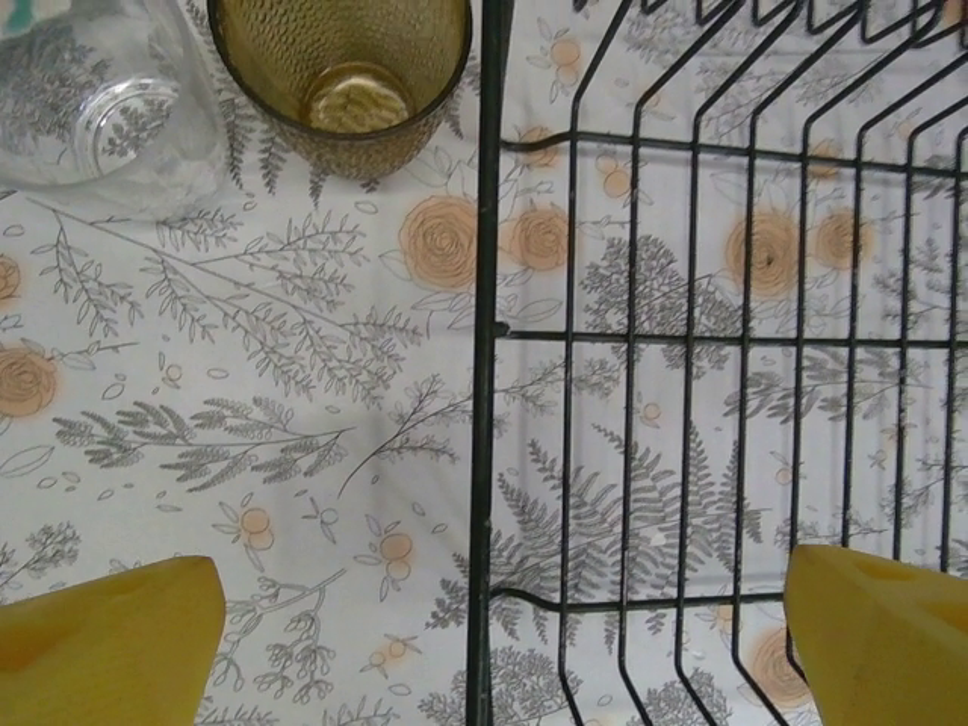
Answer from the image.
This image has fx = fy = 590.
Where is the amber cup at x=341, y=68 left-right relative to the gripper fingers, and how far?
Left: 6.3 centimetres
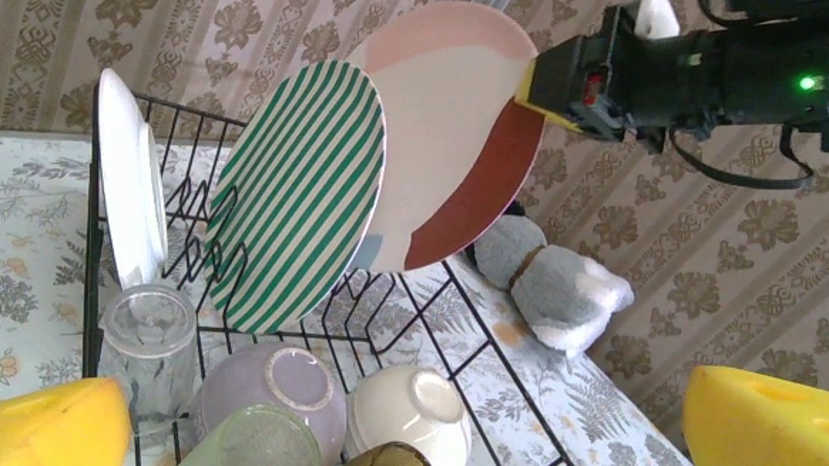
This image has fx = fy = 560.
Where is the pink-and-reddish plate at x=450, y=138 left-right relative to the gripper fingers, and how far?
Right: 4.7 centimetres
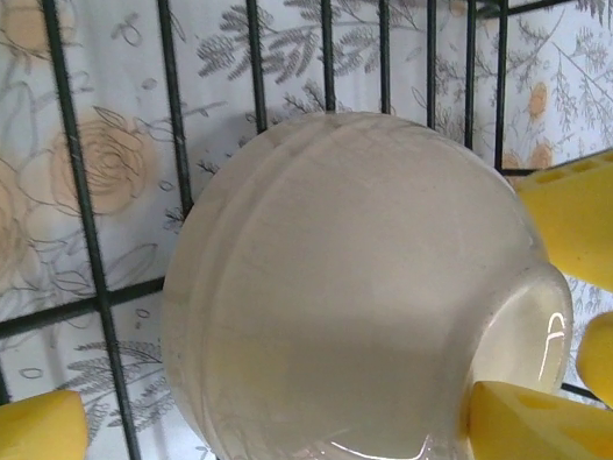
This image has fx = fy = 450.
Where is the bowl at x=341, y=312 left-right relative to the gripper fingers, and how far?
Right: 1.4 centimetres
